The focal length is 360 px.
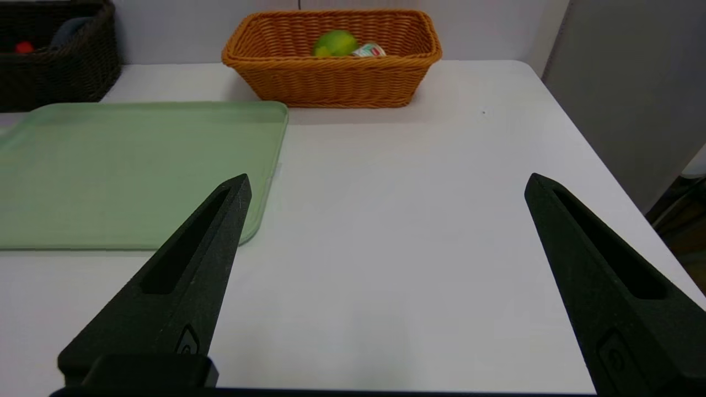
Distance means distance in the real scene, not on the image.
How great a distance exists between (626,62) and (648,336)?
815 mm

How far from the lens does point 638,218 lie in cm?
36.7

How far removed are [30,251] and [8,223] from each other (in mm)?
56

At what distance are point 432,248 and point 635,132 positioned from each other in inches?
27.98

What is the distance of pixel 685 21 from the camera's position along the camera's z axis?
622mm

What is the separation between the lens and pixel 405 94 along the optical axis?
502mm

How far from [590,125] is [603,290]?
840 mm

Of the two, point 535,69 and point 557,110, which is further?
point 535,69

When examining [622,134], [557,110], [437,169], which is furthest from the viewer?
[622,134]

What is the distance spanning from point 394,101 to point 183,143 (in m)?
0.292

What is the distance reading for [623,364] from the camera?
0.071m

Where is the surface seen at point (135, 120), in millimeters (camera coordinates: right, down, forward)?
(-313, -114, 504)

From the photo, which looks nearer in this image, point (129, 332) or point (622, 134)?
point (129, 332)

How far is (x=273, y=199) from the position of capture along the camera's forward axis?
1.288 feet

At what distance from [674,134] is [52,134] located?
3.731 ft

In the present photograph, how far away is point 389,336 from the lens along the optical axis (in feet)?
0.932

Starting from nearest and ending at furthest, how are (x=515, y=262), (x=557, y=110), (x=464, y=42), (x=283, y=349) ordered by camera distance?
(x=283, y=349) < (x=515, y=262) < (x=557, y=110) < (x=464, y=42)

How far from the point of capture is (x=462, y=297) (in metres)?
0.306

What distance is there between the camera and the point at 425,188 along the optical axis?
403mm

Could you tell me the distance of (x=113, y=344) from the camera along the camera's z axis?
6.1cm

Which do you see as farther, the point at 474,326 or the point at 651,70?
the point at 651,70

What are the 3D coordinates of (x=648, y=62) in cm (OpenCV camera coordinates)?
(55.9, -26.5, 67.6)

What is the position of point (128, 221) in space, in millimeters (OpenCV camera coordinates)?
(-237, 22, 370)
